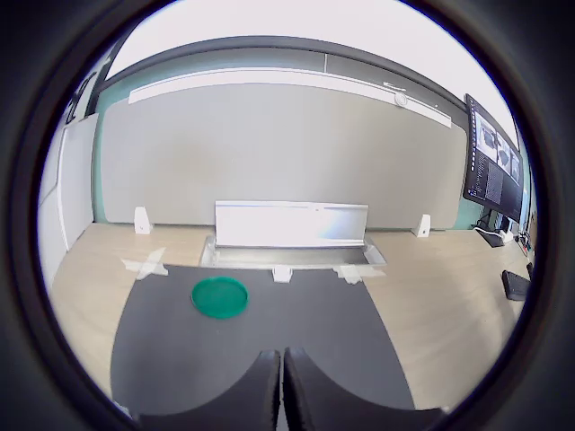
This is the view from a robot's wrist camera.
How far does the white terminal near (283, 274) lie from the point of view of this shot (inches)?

16.4 in

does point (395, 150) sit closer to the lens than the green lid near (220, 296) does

No

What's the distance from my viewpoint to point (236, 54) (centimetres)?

37.0 cm

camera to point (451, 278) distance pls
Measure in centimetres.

40.6 cm

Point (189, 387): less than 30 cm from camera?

Yes

